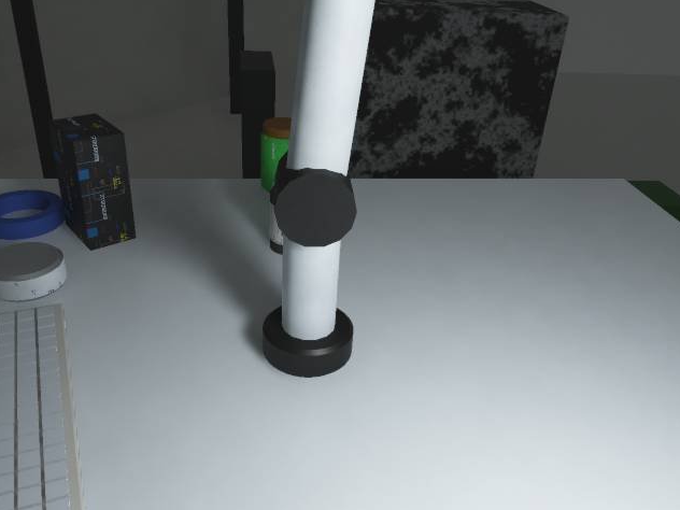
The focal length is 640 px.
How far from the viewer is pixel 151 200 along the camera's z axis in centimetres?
96.2

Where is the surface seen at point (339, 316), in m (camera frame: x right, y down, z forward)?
(-0.001, 0.065, 0.670)

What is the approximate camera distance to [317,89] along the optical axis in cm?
51.0

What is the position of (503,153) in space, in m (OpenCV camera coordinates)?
(0.613, -0.382, 2.391)

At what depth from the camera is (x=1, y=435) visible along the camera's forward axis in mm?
528

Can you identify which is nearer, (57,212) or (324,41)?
(324,41)

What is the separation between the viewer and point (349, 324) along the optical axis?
66.0cm

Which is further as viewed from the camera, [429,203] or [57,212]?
[429,203]

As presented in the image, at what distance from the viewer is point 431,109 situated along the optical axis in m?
2.265

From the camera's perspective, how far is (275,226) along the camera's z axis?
82.9 cm

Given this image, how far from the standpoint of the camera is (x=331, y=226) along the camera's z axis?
55.8cm

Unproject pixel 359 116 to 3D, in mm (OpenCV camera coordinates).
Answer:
(70, -487, 2242)

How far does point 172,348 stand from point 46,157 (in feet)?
5.153

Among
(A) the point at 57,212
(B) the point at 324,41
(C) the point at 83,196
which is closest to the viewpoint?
(B) the point at 324,41

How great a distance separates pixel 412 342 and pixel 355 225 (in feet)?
0.914

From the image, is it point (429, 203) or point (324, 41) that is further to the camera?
point (429, 203)

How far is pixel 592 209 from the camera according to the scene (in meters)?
1.029

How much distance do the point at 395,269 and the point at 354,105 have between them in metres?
0.337

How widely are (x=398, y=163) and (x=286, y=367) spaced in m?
1.800

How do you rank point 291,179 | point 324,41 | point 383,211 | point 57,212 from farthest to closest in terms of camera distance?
point 383,211 → point 57,212 → point 291,179 → point 324,41

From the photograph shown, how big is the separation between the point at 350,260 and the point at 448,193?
289 mm

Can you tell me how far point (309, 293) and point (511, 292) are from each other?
0.311 meters

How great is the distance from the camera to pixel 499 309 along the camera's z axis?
0.763 m
